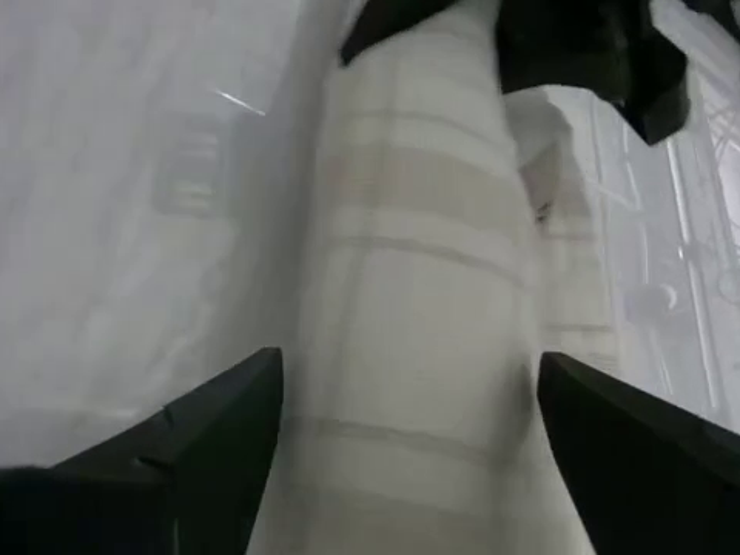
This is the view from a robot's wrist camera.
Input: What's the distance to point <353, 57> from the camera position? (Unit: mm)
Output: 160 mm
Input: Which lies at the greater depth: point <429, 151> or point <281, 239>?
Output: point <281, 239>
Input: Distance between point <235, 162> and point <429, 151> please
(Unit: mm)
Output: 63 mm
